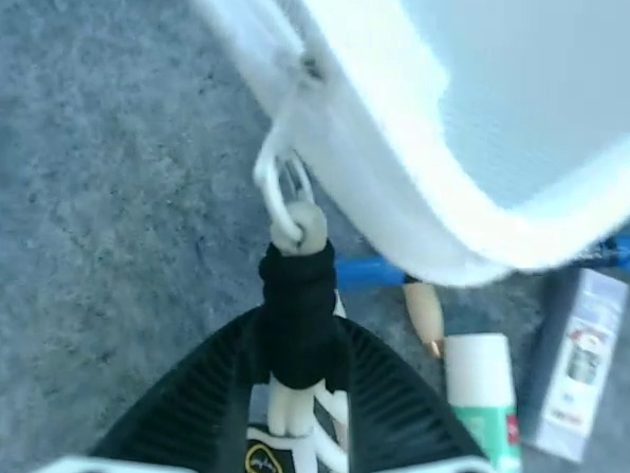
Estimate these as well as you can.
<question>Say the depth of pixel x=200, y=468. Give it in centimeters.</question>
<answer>7.9 cm.</answer>
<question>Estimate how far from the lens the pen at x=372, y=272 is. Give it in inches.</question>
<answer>6.2 in, roughly.</answer>
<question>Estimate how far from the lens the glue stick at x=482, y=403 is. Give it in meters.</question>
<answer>Roughly 0.146 m from the viewpoint.</answer>
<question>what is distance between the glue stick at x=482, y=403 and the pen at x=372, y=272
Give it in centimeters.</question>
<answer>I'd say 5.2 cm.</answer>
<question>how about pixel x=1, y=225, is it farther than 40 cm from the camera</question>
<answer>no</answer>
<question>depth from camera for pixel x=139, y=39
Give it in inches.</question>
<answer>I'd say 7.7 in.</answer>
